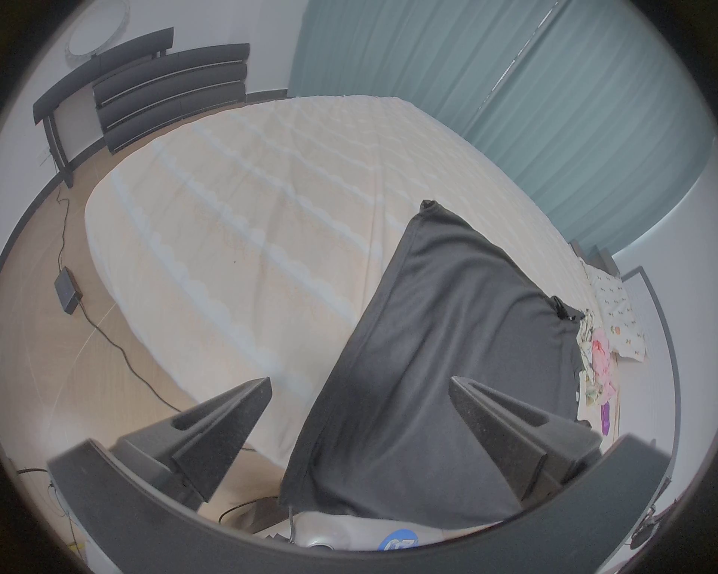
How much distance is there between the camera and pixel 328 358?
0.156 m

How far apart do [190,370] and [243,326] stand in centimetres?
5.8

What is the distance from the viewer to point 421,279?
8.76 inches

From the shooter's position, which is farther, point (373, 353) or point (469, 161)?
point (469, 161)

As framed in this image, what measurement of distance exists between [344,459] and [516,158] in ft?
5.836

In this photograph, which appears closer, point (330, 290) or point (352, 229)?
point (330, 290)

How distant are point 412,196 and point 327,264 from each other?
8.48 inches

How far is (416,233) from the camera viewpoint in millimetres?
254

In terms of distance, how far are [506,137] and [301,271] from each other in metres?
1.665

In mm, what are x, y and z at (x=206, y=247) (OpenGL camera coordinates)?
(-146, 39, -156)

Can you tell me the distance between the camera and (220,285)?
0.487ft

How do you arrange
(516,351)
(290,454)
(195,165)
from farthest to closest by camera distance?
(516,351)
(195,165)
(290,454)

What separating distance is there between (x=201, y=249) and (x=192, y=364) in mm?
106

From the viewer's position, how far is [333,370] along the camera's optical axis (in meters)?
0.151

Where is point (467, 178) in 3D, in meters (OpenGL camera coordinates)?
(0.321, 0.323, -0.481)

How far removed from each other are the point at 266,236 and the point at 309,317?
0.312ft

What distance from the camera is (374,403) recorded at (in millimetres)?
144

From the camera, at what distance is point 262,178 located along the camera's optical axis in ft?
0.714

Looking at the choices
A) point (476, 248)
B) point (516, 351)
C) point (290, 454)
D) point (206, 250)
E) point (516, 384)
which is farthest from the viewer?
point (476, 248)

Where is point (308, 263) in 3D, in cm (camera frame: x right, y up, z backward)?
(-4.9, 2.4, -18.8)

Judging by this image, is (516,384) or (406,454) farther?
(516,384)

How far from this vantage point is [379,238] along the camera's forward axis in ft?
0.758

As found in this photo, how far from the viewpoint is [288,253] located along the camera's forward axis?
184 mm
